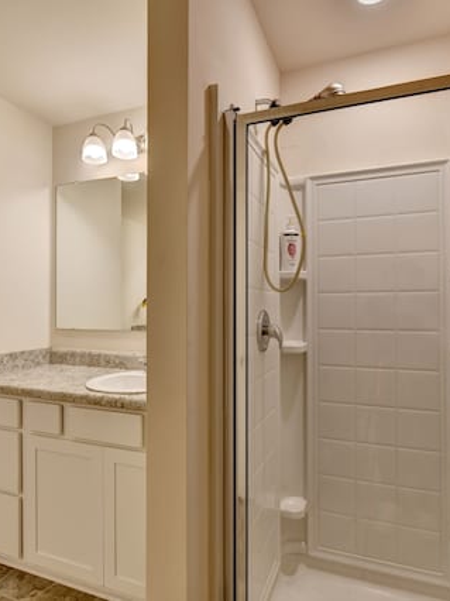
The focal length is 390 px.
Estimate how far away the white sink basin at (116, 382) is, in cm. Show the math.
Endpoints: (85, 383), (146, 383)
Real size ≈ 30.9 cm
Size in pixels = 146 - 85 = 61 px
Depth = focal length × real size / size in pixels = 390 × 30.9 / 61 = 197.6 cm
